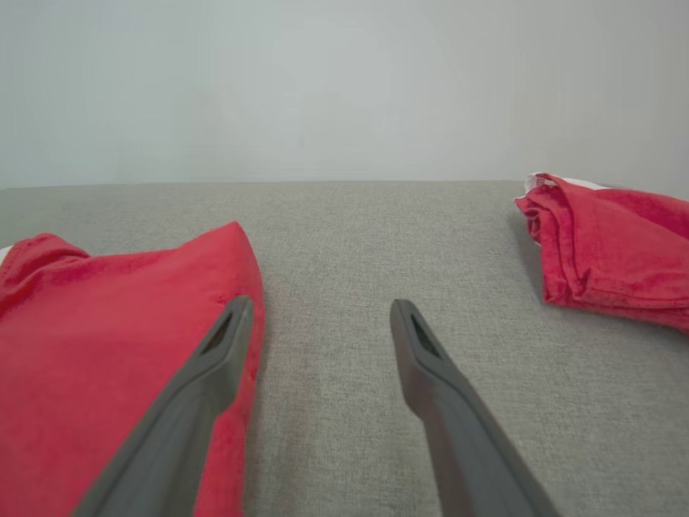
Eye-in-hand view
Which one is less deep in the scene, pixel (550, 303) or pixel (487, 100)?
Pixel (550, 303) is closest.
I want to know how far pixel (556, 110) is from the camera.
56.2 centimetres, roughly.
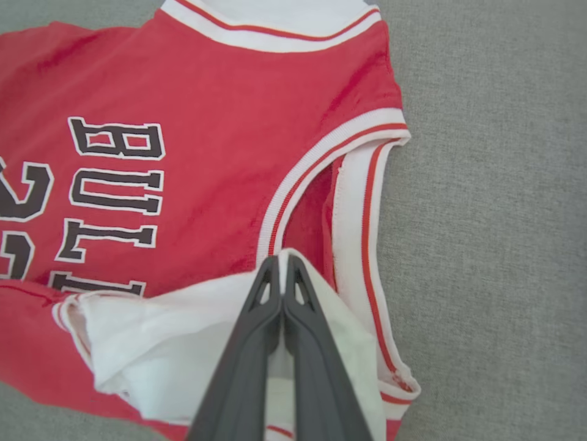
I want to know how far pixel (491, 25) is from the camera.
20.3 centimetres, roughly.
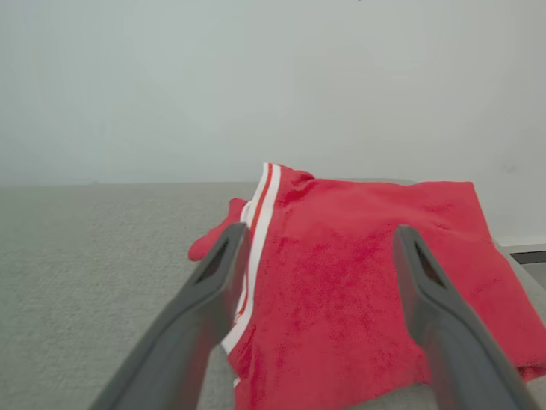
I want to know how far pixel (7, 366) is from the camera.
24.3 centimetres, roughly.
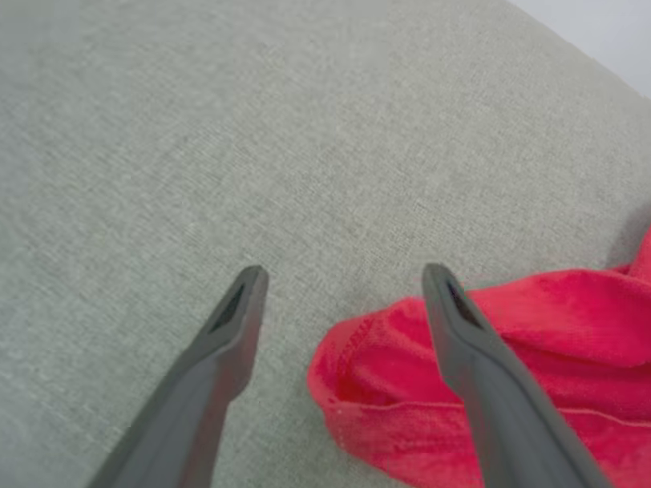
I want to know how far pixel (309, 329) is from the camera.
13.7 centimetres, roughly.
